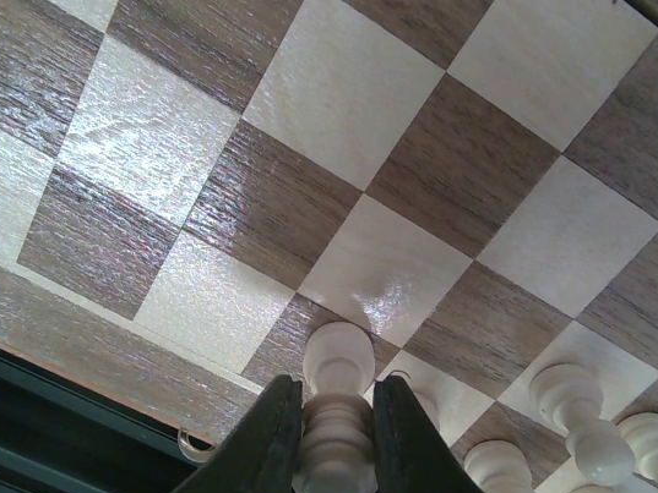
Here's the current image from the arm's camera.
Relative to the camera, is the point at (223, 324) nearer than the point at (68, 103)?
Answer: No
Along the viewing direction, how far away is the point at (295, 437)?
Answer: 7.5 centimetres
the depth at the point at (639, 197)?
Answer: 10.3 centimetres
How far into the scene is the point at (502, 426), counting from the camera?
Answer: 13.1 centimetres
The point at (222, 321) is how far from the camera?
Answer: 12.0 centimetres
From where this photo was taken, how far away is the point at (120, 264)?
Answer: 11.5 centimetres
